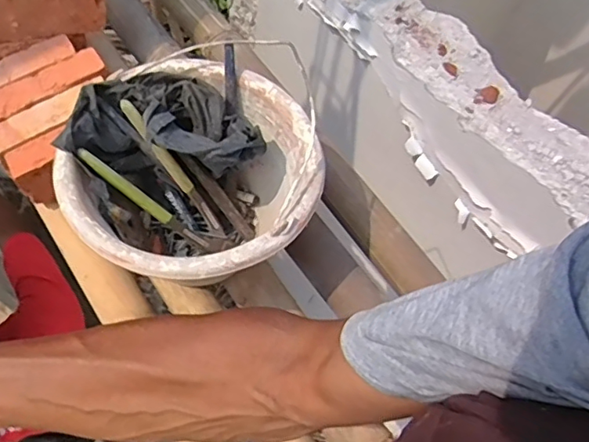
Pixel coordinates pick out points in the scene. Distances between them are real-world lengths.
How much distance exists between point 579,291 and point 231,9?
1546 mm

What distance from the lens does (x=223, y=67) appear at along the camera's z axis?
1.900ft

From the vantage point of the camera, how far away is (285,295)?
2.105 ft

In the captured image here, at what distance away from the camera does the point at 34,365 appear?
1.057 ft

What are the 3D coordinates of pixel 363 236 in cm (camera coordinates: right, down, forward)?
(8.6, 1.9, 68.7)

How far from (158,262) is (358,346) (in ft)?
0.81

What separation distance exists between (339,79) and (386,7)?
23.3 centimetres

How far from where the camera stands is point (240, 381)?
0.32 m

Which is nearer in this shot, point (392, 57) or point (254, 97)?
point (254, 97)

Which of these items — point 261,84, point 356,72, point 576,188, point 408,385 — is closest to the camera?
point 408,385

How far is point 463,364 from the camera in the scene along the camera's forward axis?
0.745 ft

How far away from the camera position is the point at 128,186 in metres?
0.54

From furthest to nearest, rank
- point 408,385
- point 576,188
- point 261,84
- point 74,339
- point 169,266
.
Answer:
point 576,188 > point 261,84 > point 169,266 > point 74,339 > point 408,385

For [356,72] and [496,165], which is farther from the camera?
[356,72]

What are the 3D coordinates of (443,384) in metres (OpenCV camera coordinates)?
(0.063, 0.069, 0.233)

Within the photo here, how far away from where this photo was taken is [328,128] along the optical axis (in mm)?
1410

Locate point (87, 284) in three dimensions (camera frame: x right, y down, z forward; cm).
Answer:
(-25.2, 7.8, 63.9)

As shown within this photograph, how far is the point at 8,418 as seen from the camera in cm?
32.7

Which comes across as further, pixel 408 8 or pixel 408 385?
pixel 408 8

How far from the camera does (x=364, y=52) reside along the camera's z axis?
1.12 m

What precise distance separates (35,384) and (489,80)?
93.4 cm

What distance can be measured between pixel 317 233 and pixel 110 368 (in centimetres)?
38.2

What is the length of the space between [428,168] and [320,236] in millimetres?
555
